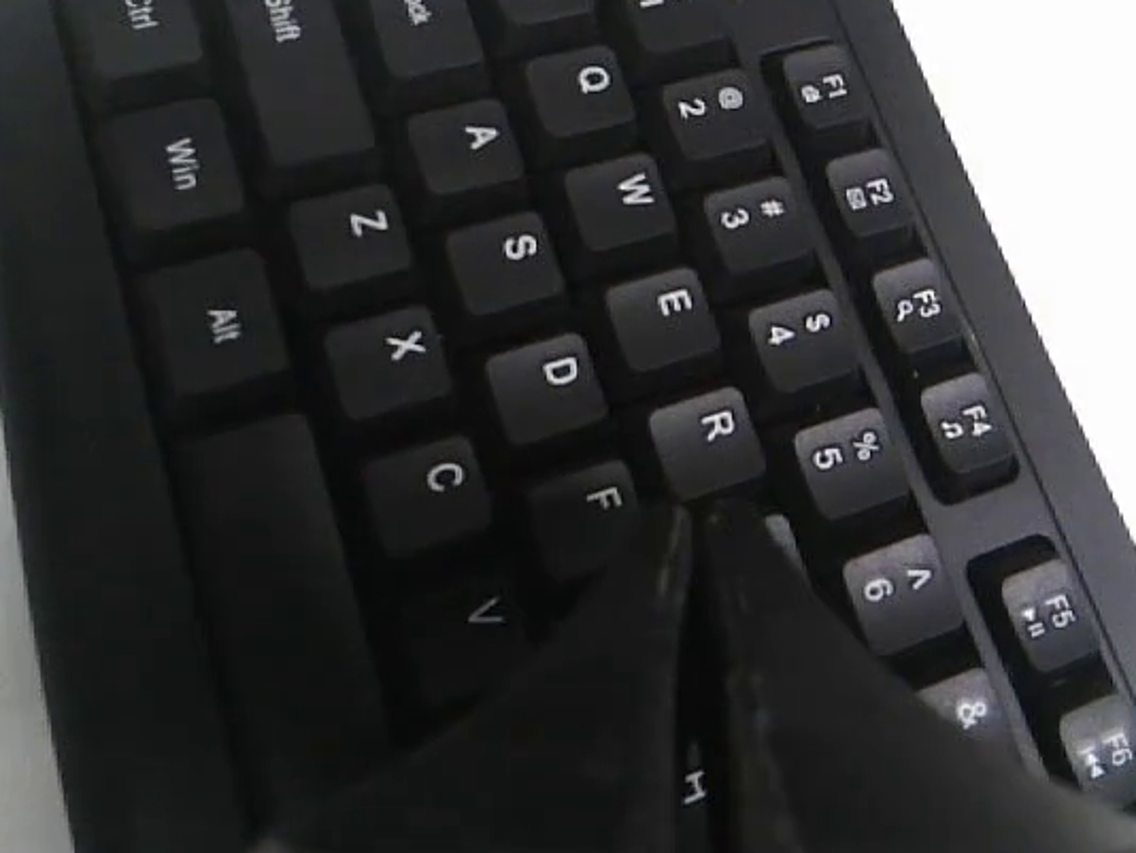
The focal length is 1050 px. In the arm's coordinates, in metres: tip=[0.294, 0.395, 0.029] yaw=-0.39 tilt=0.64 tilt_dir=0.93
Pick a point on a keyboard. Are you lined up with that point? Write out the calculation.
Keyboard: pixel (428, 296)
Going straight down, the gripper lands at: (660, 631)
Offset right in the image ~ -0.034 m
Offset up in the image ~ 0.046 m
Image right, in the arm's axes = (cos(yaw), sin(yaw)) = (cos(-0.39), sin(-0.39)) = (0.925, -0.380)
Image up, in the arm's axes = (-sin(yaw), cos(yaw)) = (0.380, 0.925)
Move = offset right * image right + offset up * image up = -0.034 * (0.925, -0.380) + 0.046 * (0.380, 0.925) = (-0.014, 0.055) m
Goal = tip + move = (0.294, 0.395) + (-0.014, 0.055) = (0.280, 0.450) m
Length of the move = sqrt((-0.014)**2 + 0.055**2) = 0.057 m
Lined up (within 0.02 m)? 0.057 >= 0.02, so no
